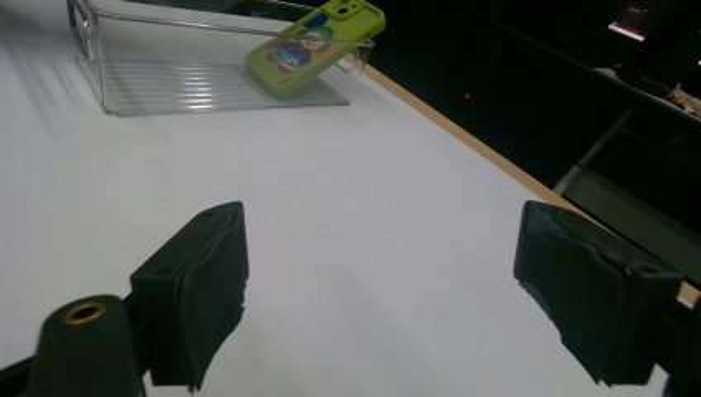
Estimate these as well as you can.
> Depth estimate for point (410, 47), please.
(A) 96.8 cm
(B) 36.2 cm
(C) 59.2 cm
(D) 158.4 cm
D
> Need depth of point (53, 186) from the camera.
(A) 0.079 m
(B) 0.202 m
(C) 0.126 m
B
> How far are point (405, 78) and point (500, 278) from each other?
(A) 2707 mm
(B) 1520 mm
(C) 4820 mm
B
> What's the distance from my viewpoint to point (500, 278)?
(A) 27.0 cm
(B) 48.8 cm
A
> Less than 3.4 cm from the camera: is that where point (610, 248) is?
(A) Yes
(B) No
B
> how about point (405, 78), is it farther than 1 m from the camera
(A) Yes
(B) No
A
